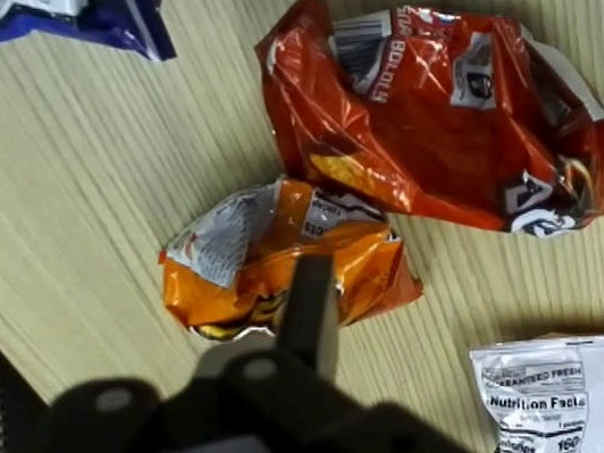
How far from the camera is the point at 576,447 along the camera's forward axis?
1.242 ft

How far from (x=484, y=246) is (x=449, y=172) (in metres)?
0.112

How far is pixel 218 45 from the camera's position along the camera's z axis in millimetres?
316

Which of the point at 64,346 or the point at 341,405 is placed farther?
the point at 64,346

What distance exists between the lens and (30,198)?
383mm

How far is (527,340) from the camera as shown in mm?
403

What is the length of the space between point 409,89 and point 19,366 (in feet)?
0.950

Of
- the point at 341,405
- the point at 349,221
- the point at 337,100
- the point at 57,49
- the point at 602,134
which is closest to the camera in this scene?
the point at 341,405

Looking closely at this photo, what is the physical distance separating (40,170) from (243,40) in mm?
116

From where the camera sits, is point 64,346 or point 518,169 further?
point 64,346

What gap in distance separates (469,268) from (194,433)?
28.2 centimetres

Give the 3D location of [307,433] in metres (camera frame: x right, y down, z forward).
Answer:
(0.001, 0.024, 0.099)

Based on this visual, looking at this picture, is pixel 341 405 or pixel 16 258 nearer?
pixel 341 405

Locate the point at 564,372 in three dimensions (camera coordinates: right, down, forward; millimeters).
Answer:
(121, 68, 373)

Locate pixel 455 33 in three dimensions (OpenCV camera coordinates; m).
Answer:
(0.053, -0.066, 0.279)

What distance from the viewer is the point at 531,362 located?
0.377m

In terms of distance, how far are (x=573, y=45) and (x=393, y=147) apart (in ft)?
0.294

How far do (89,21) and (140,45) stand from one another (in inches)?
0.61

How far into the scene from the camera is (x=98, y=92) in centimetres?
33.9

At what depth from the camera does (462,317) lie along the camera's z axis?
39.8 cm

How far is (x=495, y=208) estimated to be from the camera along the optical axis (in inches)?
9.88

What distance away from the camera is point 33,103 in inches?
13.67

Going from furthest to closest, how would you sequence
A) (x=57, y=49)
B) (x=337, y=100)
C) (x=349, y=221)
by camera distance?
1. (x=57, y=49)
2. (x=349, y=221)
3. (x=337, y=100)
